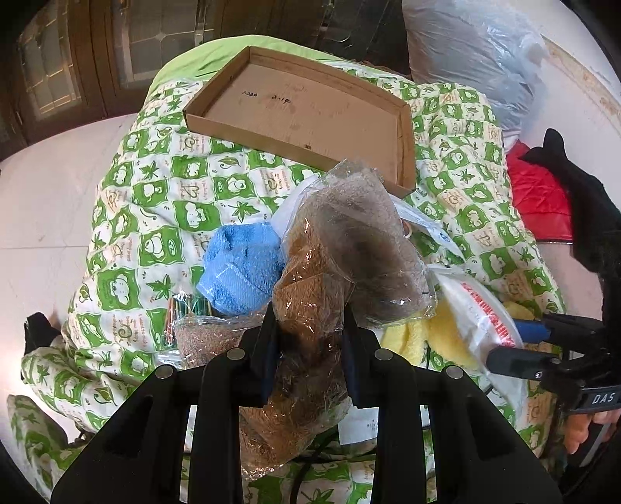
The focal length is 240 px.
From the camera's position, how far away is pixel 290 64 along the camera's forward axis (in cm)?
30.7

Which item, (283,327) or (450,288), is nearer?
(283,327)

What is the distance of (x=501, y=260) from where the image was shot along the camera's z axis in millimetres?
217

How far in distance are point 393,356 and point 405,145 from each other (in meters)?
0.33

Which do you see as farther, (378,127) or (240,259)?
(378,127)

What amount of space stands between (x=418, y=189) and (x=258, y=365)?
0.35 m

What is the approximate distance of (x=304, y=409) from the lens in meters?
0.09

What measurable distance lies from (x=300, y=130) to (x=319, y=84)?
0.13 metres

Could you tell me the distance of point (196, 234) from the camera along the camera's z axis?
206 mm

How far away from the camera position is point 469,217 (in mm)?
267

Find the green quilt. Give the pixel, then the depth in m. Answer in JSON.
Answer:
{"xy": [155, 202], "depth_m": 0.201}

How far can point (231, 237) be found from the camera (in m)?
0.20

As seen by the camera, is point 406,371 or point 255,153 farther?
point 255,153

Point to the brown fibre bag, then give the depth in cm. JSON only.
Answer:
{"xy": [311, 295], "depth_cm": 9.3}

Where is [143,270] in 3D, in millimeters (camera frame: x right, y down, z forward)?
(-140, 14, 169)

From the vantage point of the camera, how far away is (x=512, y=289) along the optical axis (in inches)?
7.64

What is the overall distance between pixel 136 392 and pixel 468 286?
0.597ft

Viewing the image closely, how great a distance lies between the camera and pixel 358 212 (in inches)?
4.22

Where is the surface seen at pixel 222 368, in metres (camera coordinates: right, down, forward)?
(-0.027, 0.037, 0.068)
